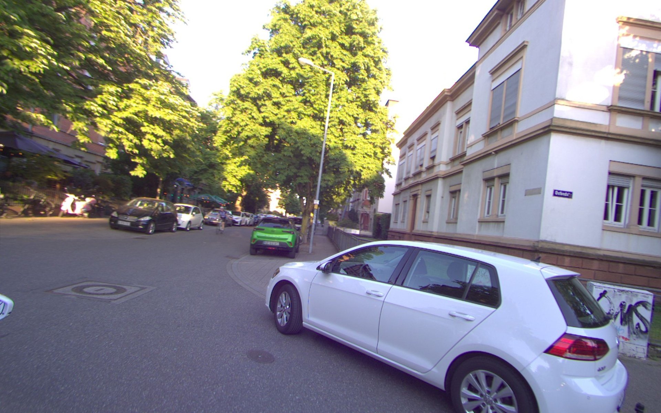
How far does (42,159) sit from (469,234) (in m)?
19.5

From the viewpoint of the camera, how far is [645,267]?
32.9 ft

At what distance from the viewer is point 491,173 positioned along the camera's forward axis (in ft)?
44.5

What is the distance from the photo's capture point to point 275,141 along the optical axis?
72.5 ft

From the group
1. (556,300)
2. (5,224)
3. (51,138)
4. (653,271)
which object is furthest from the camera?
(51,138)

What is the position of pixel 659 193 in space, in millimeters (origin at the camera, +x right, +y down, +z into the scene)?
(10058, -657, 10434)

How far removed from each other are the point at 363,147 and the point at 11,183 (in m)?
15.5

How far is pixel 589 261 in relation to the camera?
998cm

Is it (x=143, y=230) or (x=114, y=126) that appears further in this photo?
(x=143, y=230)

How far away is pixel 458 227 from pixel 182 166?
2125cm

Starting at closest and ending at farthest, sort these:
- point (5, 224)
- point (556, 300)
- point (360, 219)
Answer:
point (556, 300)
point (5, 224)
point (360, 219)

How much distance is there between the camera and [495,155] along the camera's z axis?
13.2m

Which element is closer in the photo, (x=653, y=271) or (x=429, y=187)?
(x=653, y=271)

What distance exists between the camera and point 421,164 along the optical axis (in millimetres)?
24562

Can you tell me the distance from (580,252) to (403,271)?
30.3ft

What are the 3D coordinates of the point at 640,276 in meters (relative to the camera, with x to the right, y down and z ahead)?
(9.11, 1.74, 10.04)

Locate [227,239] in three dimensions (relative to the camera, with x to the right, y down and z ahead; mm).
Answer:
(-5833, 1250, 18878)

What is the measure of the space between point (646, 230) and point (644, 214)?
17.6 inches

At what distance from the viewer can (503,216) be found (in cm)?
1262

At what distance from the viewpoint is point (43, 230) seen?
12.0 metres

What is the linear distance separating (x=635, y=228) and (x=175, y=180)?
27683 mm

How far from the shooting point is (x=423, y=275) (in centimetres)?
380

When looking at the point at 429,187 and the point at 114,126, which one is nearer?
the point at 114,126
